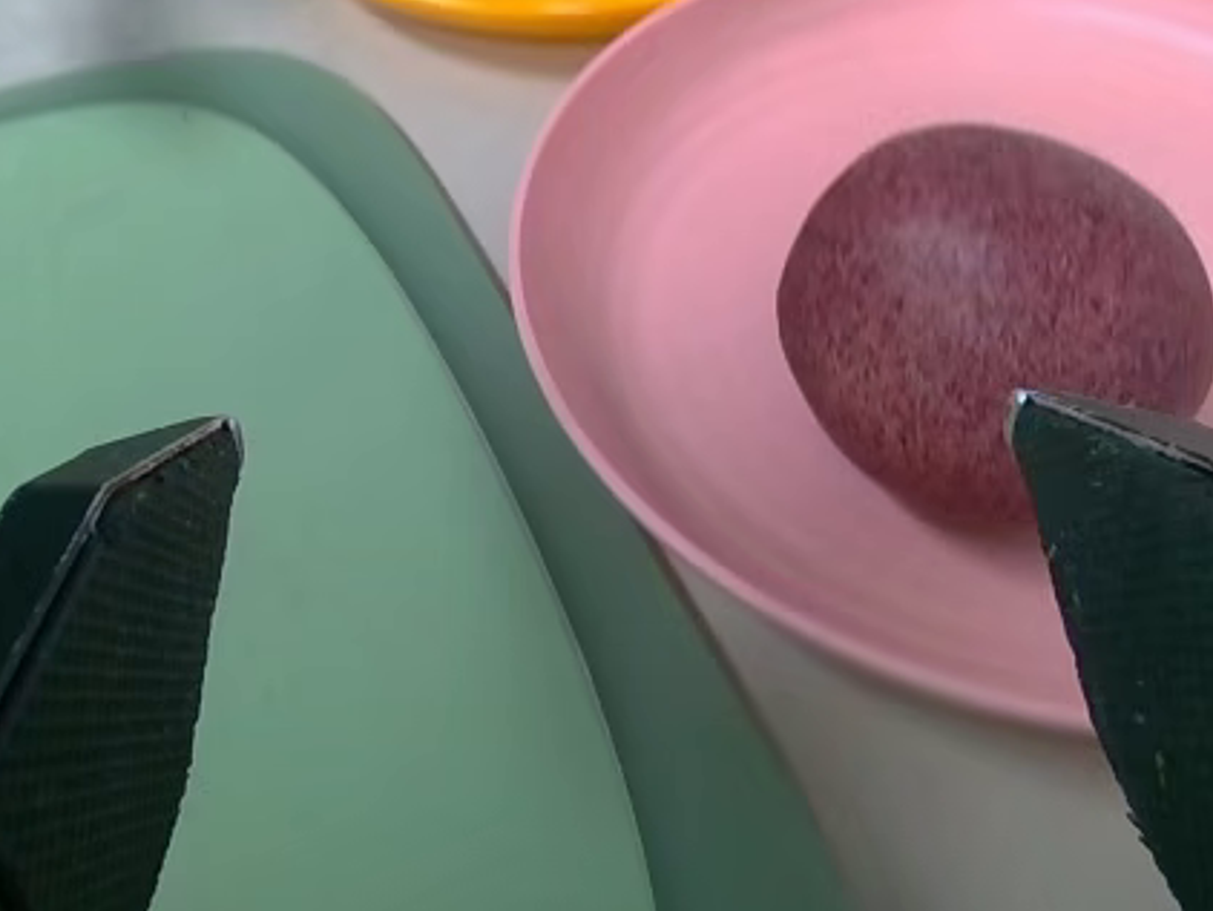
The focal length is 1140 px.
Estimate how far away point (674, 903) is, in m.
0.158
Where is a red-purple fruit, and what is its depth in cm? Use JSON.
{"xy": [975, 265], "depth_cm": 16.0}
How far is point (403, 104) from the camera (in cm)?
29.0
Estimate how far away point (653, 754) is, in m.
0.172
